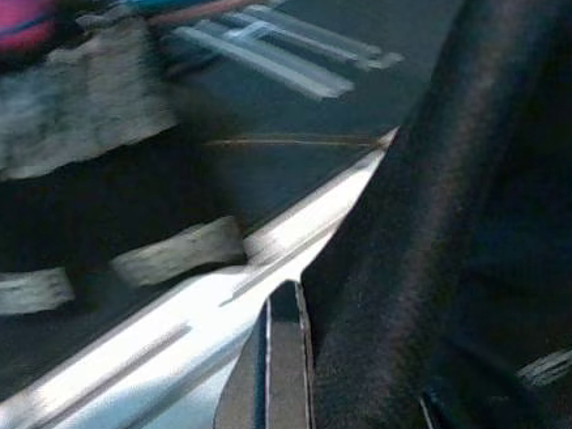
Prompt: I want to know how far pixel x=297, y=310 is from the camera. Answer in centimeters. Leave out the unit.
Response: 8.9

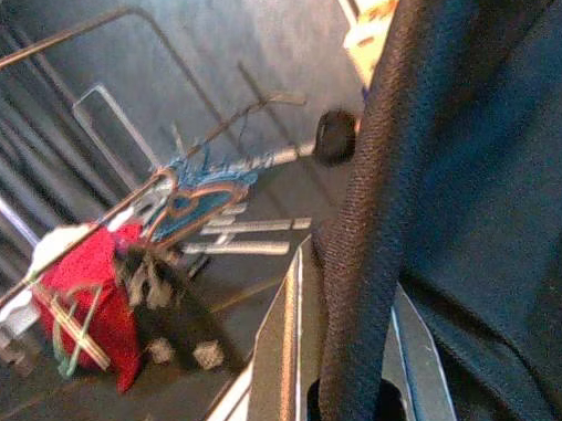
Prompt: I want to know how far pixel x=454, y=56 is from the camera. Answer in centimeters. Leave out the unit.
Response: 6.4

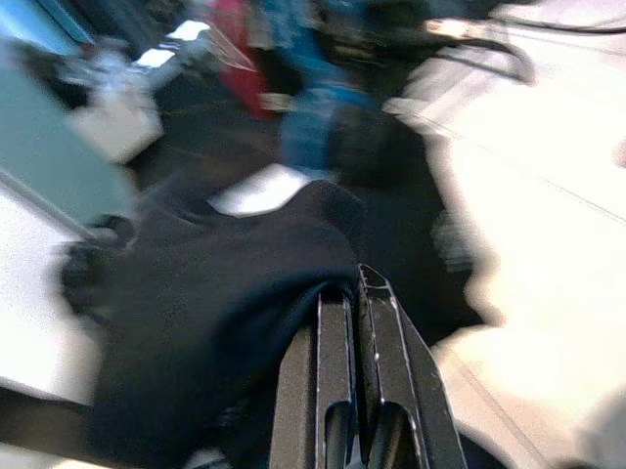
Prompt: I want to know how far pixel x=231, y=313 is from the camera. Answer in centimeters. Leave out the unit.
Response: 8.4

